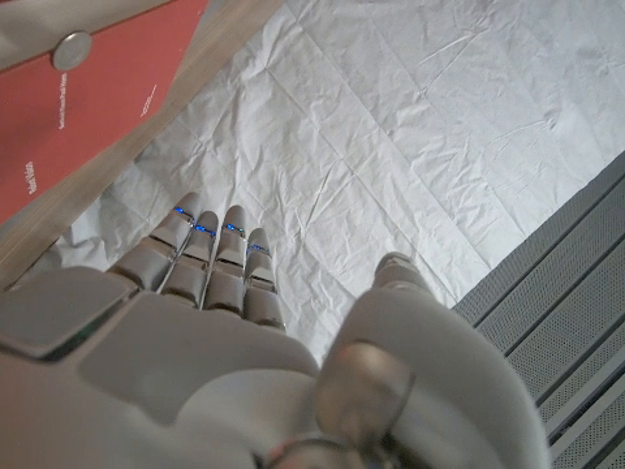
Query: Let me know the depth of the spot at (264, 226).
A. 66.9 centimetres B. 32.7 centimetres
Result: A
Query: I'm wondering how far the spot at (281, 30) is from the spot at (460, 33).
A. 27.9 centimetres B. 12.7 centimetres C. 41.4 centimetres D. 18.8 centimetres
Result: C
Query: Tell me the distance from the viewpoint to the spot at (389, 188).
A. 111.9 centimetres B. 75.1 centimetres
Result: B
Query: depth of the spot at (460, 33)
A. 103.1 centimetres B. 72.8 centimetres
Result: B
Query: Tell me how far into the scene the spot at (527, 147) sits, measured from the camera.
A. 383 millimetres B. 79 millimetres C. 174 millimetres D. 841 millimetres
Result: D
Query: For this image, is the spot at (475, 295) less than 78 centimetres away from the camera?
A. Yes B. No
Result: B
